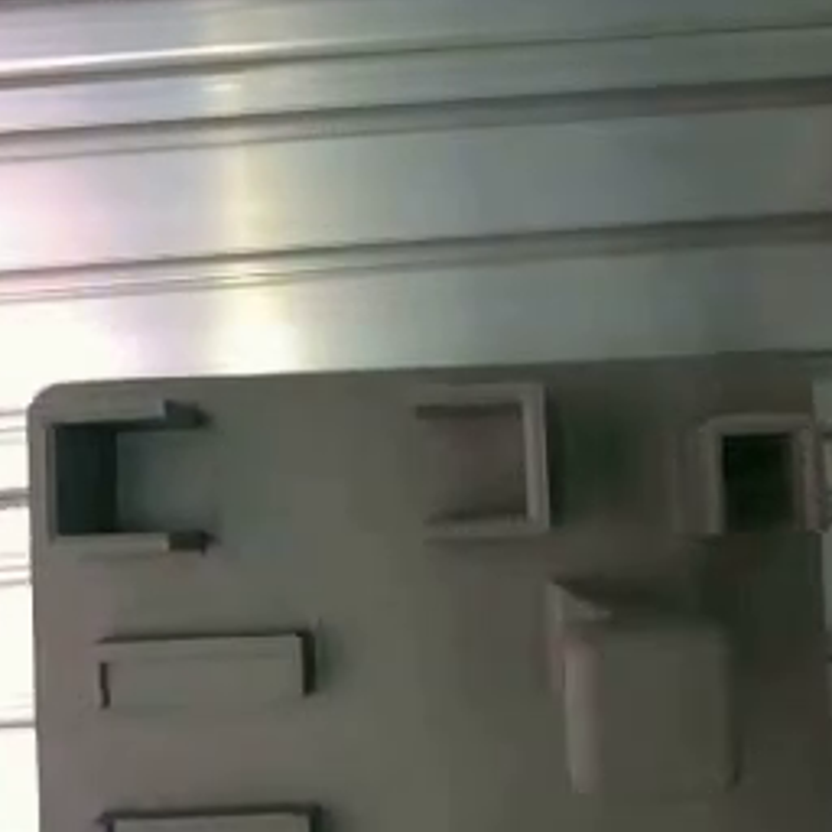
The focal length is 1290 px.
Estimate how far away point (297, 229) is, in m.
0.36
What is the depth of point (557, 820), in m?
0.35
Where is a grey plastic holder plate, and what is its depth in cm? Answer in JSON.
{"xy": [375, 625], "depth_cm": 35.0}
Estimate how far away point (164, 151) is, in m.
0.36
